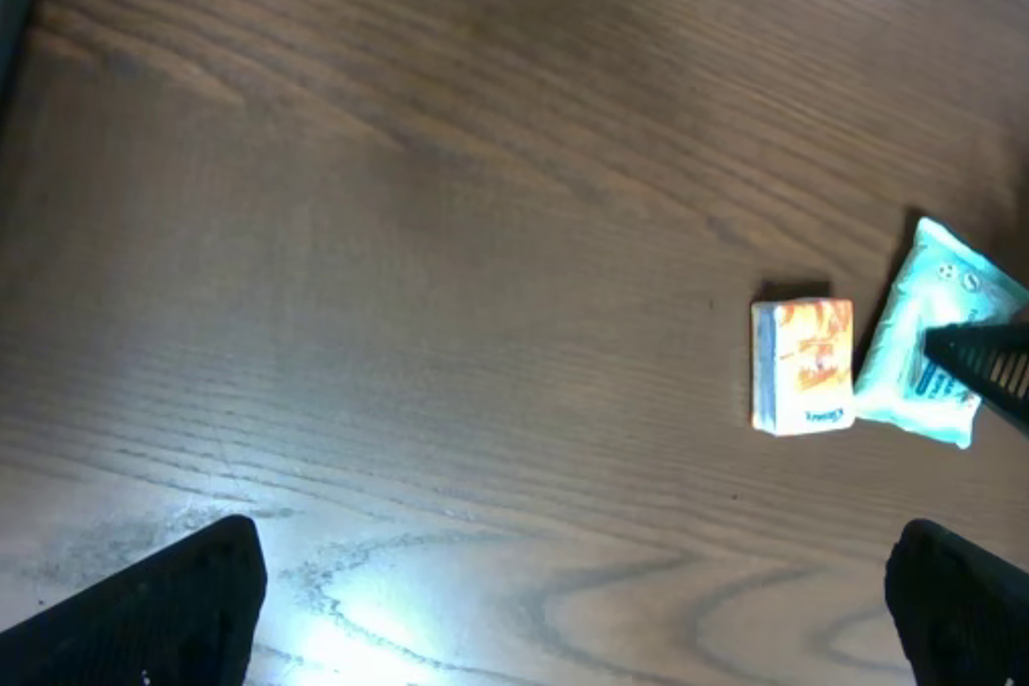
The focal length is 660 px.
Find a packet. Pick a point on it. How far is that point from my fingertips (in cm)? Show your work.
Where the fingertips would meet: pixel (566, 555), depth: about 9.5 cm
Packet: pixel (803, 393), depth: about 36.4 cm
Forward = object depth - fingertip depth = 36.4 - 9.5 = 26.9 cm
Right of the fingertips: about 12.8 cm
Down from the fingertips: about 0.5 cm
Total distance = sqrt(forward^2 + right^2 + down^2) = sqrt(26.9^2 + 12.8^2 + 0.5^2) = 29.8 cm
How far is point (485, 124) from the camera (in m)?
0.333
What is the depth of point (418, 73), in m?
0.322
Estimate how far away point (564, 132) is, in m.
0.346
